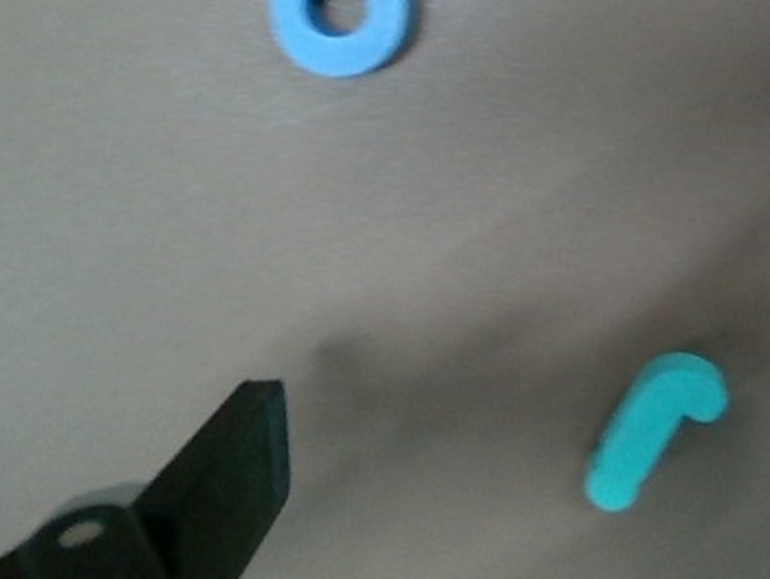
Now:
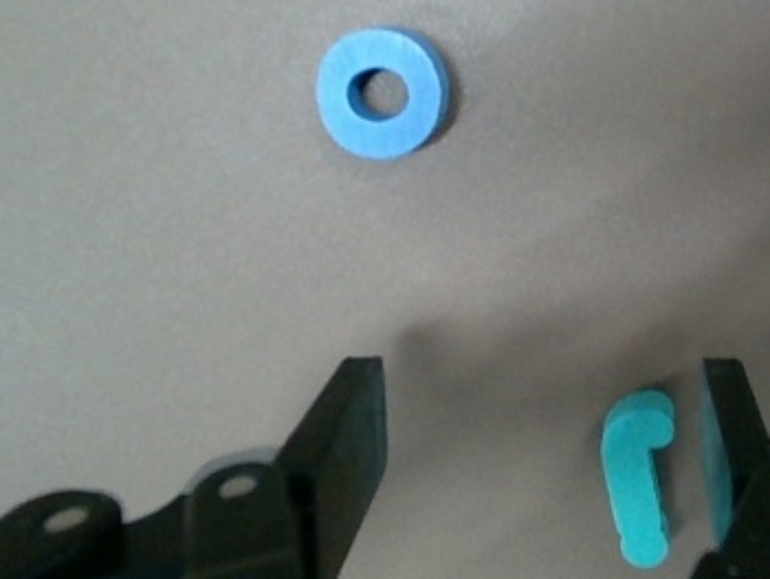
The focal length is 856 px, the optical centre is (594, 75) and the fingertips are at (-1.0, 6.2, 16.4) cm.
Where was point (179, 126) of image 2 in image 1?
[123, 47]
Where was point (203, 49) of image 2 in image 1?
out of view
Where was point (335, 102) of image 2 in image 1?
[289, 17]
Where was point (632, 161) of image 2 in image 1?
[627, 110]
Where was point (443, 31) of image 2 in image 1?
out of view
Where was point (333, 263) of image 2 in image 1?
[286, 201]
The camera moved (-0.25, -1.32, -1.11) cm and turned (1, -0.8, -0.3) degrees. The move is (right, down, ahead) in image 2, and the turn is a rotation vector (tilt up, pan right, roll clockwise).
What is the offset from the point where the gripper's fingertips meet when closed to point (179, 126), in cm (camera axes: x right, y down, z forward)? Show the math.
Match in image 1: (123, 47)
Lens distortion: small
With the camera's turn undone = (123, 47) rotated by (-1, 0.8, 0.3) degrees = (139, 60)
Parallax in y = 60 - 126 = -66 px
Pixels from centre = 60 - 75 = -15 px
Depth = (focal length * move down - pixels from centre * move ahead) / parallax = (856 * (-1.32) - (-15) * (-1.11)) / (-66) = (-1129.92 - 16.65) / (-66) = -1146.57 / (-66) = 17.4 cm
Right of the camera = (x - centre x) * depth / focal length = (179 - 594) * 17.4 / 856 = -8.4 cm
Down from the camera = (y - centre y) * depth / focal length = (126 - 75) * 17.4 / 856 = 1.0 cm
From the fingertips = (right, down, depth) - fingertips = (-8.4, 1.0, 17.4) - (-1.0, 6.2, 16.4) = (-7.4, -5.2, 1.0) cm
Between the fingers? no
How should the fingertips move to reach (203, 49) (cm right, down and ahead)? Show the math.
Match in image 1: out of view, so can't triangulate
Estimated depth ≈ 17.0 cm
Right of the camera = (x - centre x) * depth / focal length = (203 - 594) * 17.0 / 856 = -7.8 cm
Down from the camera = (y - centre y) * depth / focal length = (49 - 75) * 17.0 / 856 = -0.5 cm
From the fingertips = (right, down, depth) - fingertips = (-7.8, -0.5, 17.0) - (-1.0, 6.2, 16.4) = (-6.8, -6.7, 0.6) cm
Between the fingers? no
